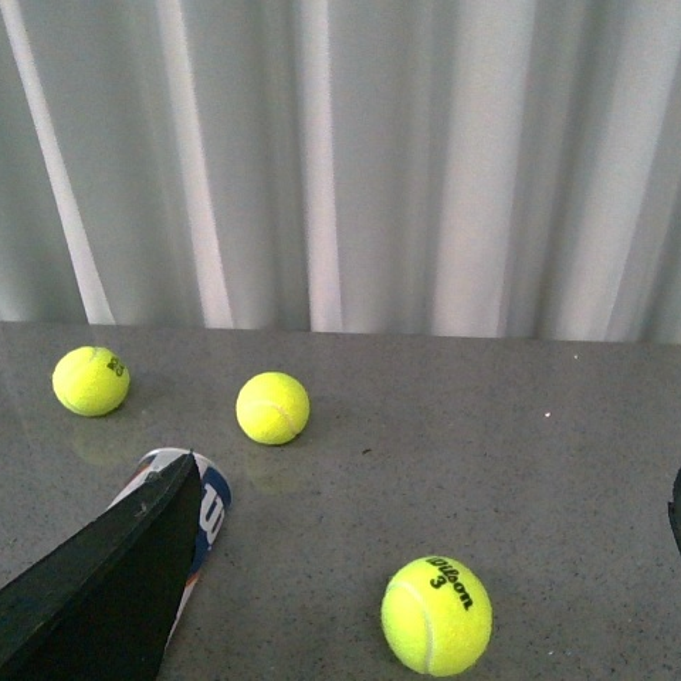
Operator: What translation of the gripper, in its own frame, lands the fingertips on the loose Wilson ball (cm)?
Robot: right 2, then down 23, then forward 13
